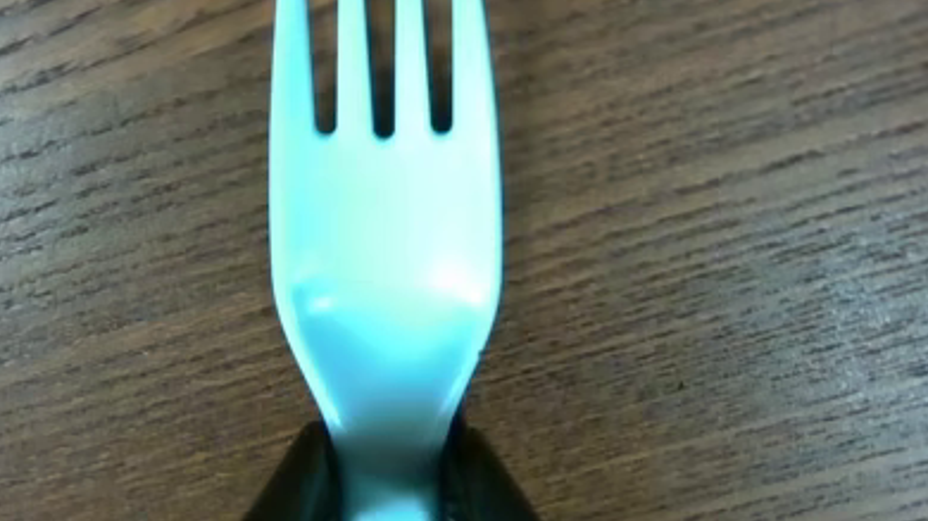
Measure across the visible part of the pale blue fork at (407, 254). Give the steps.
Real size ≈ 2.6 cm
Edges: (272, 254), (500, 254)
Apparent size = 500 - 272 = 228 px
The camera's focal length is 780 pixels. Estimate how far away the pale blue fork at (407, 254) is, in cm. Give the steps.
Distance from the camera = focal length × real size / apparent size = 780 × 2.6 / 228 = 8.9 cm
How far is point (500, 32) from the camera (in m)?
0.09
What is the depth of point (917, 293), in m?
0.09
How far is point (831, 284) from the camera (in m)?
0.09
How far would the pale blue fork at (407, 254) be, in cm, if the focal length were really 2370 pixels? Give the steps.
Distance from the camera = focal length × real size / apparent size = 2370 × 2.6 / 228 = 27.0 cm
